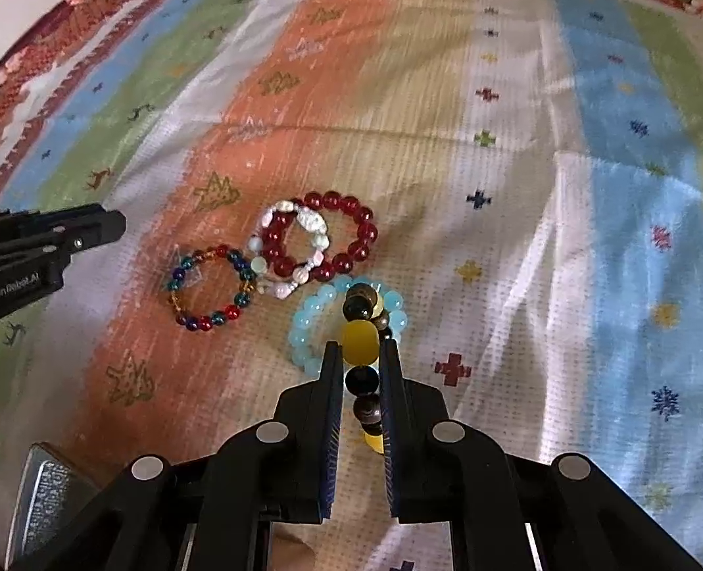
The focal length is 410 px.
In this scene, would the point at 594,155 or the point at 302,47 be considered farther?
the point at 302,47

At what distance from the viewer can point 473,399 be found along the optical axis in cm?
20.4

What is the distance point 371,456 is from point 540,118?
280 millimetres

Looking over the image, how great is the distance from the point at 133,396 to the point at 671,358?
0.345m

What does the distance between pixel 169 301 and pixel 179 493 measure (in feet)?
0.690

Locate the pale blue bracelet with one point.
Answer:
(307, 320)

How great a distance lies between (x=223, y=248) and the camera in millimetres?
267

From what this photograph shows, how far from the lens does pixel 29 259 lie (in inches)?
4.96

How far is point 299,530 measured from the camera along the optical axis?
0.601ft

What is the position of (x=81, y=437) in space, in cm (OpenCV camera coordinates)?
(-18.1, 10.5, 21.4)

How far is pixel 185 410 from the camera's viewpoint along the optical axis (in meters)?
0.221

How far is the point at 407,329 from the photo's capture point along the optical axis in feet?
0.750

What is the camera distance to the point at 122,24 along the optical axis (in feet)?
1.609

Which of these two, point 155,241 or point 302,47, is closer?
point 155,241

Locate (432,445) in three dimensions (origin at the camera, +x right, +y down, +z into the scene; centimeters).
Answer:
(1.6, 3.1, 7.4)

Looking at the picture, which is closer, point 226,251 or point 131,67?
point 226,251

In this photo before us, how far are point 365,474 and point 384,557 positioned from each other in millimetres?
46

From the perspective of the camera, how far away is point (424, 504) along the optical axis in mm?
67

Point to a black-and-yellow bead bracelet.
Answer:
(359, 343)
